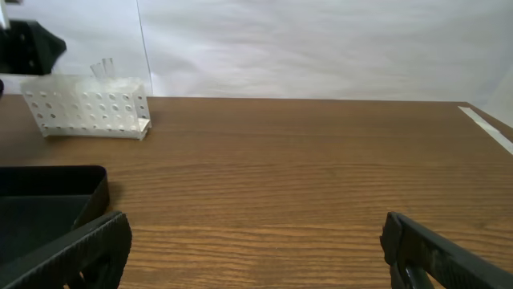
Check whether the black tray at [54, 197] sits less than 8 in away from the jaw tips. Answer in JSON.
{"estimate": false}
